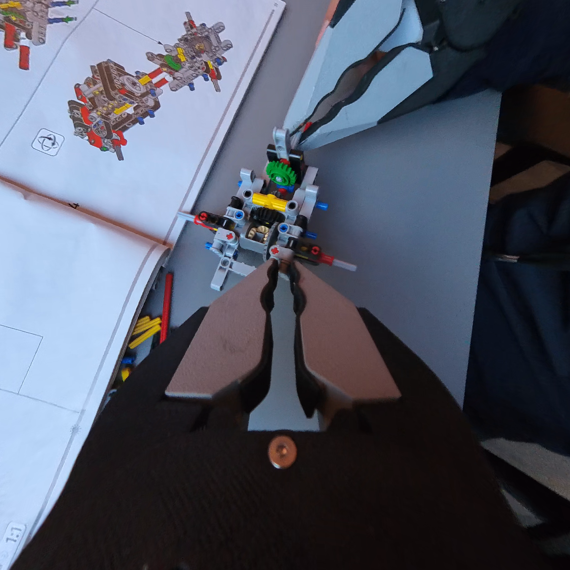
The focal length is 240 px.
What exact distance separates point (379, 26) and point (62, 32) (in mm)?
225

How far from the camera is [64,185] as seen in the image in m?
0.167

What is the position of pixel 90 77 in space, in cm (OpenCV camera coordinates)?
(-14.4, -15.4, 17.7)

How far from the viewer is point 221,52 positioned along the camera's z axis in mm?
206

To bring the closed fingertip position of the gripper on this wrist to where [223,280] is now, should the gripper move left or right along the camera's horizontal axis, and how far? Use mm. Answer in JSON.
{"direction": "left", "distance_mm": 41}

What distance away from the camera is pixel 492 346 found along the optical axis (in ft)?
0.885

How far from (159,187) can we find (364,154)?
189 millimetres

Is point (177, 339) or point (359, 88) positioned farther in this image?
point (359, 88)

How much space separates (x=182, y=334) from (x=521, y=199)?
0.389 m

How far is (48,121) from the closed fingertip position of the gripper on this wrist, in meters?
0.195

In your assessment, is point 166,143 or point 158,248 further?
point 166,143

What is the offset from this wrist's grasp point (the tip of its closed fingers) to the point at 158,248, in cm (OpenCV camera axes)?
(-8.7, -1.0, 1.2)

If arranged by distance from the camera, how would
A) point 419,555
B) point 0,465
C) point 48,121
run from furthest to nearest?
point 48,121, point 0,465, point 419,555

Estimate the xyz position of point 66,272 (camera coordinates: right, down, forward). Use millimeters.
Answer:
(-140, -8, 153)

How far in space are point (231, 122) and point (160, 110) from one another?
2.14 inches

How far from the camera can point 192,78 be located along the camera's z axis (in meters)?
0.197

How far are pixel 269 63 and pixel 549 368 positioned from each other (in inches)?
15.39

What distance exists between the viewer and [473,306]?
246mm

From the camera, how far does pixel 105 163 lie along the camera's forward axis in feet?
0.573

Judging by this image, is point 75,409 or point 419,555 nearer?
point 419,555

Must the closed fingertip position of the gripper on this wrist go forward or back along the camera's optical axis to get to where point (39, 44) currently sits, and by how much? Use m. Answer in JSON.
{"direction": "forward", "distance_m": 0.019}

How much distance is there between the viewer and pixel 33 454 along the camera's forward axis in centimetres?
14.2

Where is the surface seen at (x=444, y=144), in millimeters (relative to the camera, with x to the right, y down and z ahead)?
(173, -152, 259)

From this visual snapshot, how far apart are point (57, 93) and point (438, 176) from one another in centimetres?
33.6

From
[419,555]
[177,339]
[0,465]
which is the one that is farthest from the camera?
[0,465]

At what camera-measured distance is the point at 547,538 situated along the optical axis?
25.1 cm

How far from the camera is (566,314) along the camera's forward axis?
0.728ft
